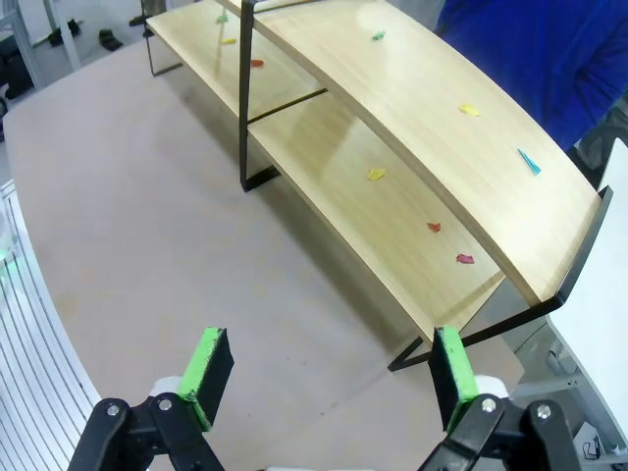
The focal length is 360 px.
What distance separates the point at (x=354, y=348) from the camera (cm)? No need to be exact.
=> 54 cm
The point at (x=580, y=445) to the point at (x=47, y=394), how far (cm)? No need to be exact.
=> 197 cm
How far is the point at (x=405, y=396) from where the picture was taken (cm)? No need to be exact.
=> 51 cm
From the point at (x=408, y=244), how far is the point at (x=381, y=254) (cm)? No need to be exact.
=> 4 cm
what is distance of the point at (x=381, y=254) to the camera
Answer in cm. No need to be exact.
=> 43 cm
What depth does the camera see the point at (x=408, y=244) at (cm)? No need to be exact.
=> 45 cm
